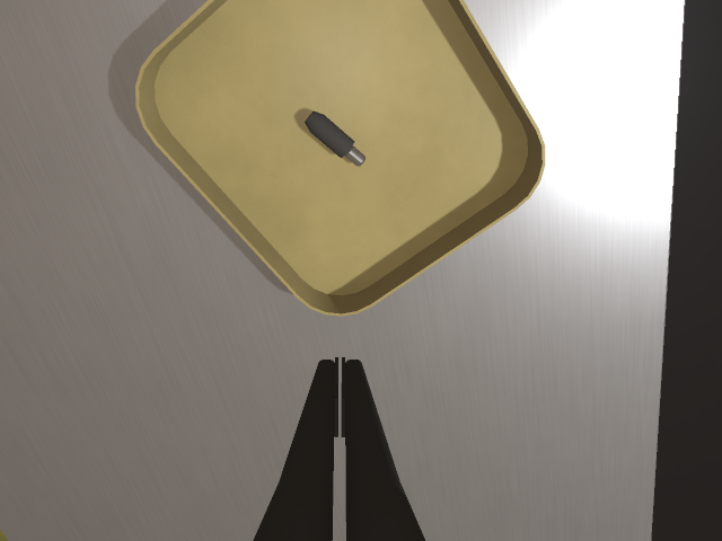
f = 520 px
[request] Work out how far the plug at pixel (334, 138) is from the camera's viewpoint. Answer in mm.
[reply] 353 mm
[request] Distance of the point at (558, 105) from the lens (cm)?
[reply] 36.7 cm
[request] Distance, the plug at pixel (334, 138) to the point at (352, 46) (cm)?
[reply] 6.0 cm
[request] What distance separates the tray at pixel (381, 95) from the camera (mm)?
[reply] 357 mm
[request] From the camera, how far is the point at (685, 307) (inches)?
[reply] 57.1 in
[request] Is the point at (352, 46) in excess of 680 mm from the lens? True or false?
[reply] false
